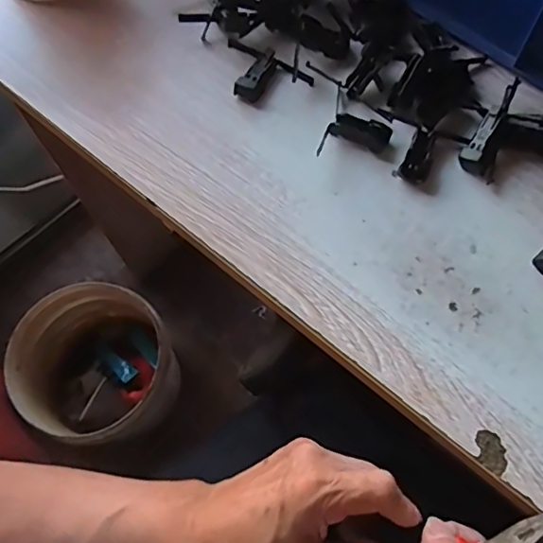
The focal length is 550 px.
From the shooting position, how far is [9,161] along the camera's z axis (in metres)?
1.211

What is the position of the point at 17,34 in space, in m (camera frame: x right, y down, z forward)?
(-0.229, -0.214, 0.497)

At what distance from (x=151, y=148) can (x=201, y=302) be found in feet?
2.538

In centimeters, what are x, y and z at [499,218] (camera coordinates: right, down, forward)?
(17.0, -3.9, 41.1)

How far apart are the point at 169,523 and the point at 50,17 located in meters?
0.448

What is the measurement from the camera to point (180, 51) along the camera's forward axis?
1.597 ft

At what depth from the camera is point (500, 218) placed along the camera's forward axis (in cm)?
41.0

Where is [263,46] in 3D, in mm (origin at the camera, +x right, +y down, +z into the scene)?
(-7, -197, 485)

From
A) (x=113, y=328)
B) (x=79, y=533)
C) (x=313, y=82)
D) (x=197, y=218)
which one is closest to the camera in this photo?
(x=79, y=533)

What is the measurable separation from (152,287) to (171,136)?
0.794 m

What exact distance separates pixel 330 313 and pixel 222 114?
0.631 feet

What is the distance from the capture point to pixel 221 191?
43.0 cm

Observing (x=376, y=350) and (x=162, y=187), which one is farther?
(x=162, y=187)

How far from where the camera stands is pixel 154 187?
432 millimetres

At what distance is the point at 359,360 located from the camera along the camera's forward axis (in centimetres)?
37.8

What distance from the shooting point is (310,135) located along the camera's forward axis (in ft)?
1.452

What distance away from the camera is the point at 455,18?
1.523 feet

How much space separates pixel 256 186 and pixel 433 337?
174 mm

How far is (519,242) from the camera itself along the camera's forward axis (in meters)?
0.402

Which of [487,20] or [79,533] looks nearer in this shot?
[79,533]

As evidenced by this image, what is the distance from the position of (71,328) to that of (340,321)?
78.9 cm

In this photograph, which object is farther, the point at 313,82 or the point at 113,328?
the point at 113,328

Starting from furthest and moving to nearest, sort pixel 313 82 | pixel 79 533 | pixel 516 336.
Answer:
pixel 313 82 → pixel 516 336 → pixel 79 533
